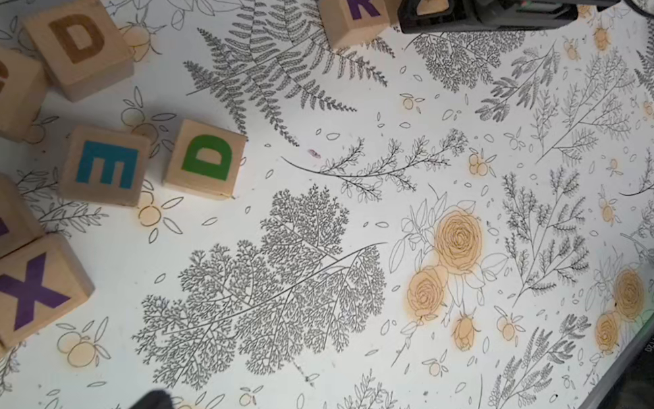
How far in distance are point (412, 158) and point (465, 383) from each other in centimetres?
14.1

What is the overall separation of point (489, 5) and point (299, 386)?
20.7cm

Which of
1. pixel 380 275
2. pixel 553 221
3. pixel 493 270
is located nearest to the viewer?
pixel 380 275

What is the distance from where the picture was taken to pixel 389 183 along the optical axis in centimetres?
28.6

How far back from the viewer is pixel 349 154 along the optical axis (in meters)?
0.278

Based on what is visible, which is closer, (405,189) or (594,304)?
(405,189)

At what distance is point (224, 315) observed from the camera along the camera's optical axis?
0.820 ft

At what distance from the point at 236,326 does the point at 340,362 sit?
0.063 metres

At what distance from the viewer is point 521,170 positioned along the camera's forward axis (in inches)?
12.85

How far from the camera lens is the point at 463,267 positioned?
0.997ft

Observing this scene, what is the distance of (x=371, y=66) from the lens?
0.285 metres

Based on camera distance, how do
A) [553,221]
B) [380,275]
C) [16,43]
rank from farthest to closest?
[553,221] → [380,275] → [16,43]

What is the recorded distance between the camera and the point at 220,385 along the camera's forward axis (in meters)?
0.248

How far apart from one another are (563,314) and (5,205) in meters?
0.341

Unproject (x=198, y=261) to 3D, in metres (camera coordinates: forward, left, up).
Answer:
(0.246, 0.063, -0.025)

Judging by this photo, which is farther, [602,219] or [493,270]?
[602,219]

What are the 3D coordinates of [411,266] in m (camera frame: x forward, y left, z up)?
(0.290, -0.055, -0.036)

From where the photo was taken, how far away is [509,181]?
322 mm

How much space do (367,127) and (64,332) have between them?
17.9 cm

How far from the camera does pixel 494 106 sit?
0.320 meters

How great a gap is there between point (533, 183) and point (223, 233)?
0.744 feet

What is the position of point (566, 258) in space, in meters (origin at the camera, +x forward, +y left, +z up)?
(0.339, -0.188, -0.040)

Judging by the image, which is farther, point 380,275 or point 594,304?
point 594,304
